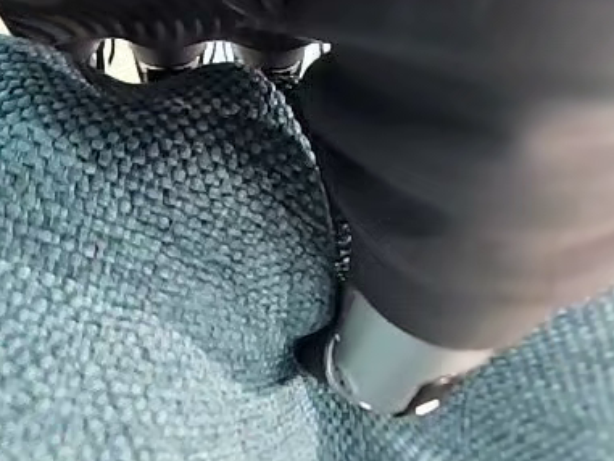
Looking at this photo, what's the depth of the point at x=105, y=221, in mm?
about 72 millimeters
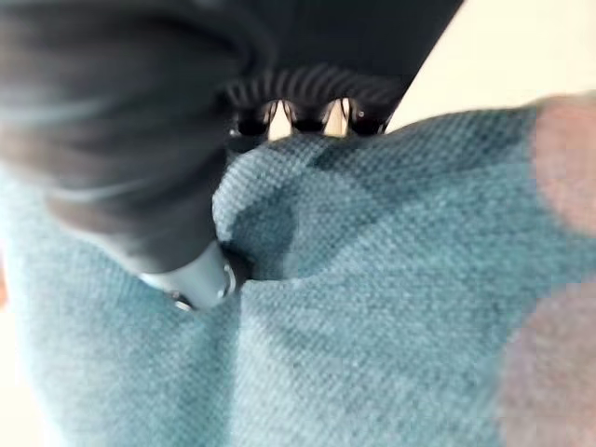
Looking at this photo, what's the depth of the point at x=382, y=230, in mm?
about 82 millimeters
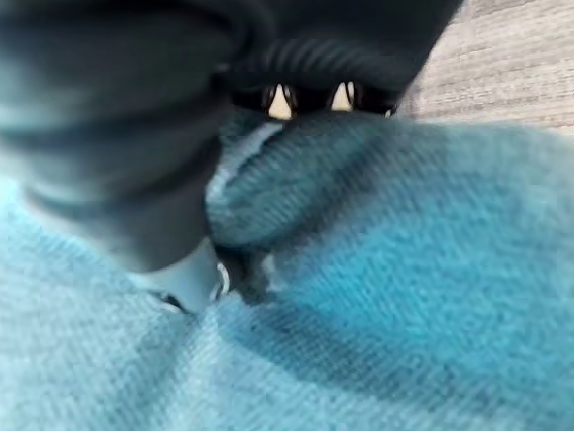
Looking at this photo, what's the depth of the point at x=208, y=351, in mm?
about 97 millimeters
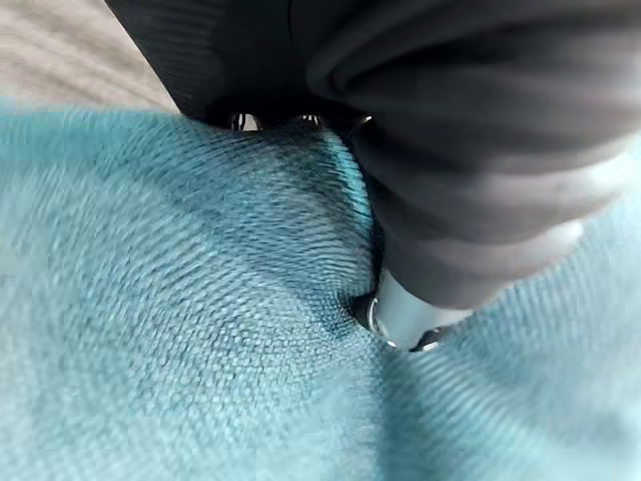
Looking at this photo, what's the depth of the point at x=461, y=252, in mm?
about 74 millimeters
